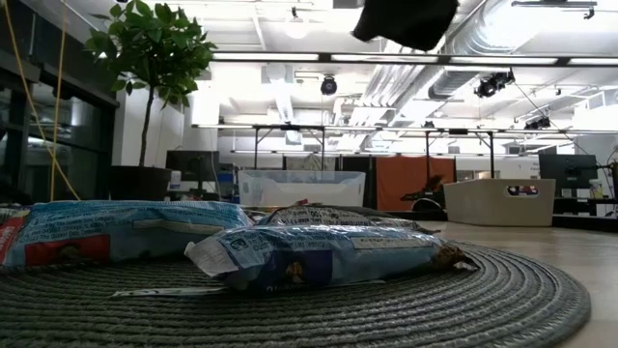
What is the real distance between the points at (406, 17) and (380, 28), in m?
0.018
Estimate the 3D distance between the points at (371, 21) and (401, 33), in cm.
9.7
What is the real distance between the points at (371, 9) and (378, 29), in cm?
1.3
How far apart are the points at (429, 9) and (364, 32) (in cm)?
4.6
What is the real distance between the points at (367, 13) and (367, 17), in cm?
0.3
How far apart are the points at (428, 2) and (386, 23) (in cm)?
3.1
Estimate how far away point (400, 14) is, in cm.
16.5
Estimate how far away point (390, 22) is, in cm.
16.3
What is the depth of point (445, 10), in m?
0.193
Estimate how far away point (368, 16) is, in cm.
16.4
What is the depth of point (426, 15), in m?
0.182
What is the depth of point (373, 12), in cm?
16.5
